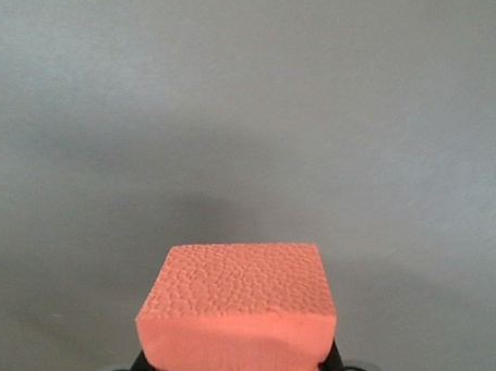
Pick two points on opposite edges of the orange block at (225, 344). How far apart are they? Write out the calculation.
Physical span ~ 5.9 cm
Edge pixels: (141, 344), (330, 344)
Apparent span = 330 - 141 = 189 px
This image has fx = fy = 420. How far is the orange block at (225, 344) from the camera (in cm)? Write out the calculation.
Distance = focal length * physical span / apparent span = 420 * 5.9 / 189 = 13.1 cm
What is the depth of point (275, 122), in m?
0.265
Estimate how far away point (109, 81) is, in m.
0.258
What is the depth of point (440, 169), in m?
0.260
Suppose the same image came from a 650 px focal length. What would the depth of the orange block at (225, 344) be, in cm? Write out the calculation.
Distance = focal length * physical span / apparent span = 650 * 5.9 / 189 = 20.3 cm
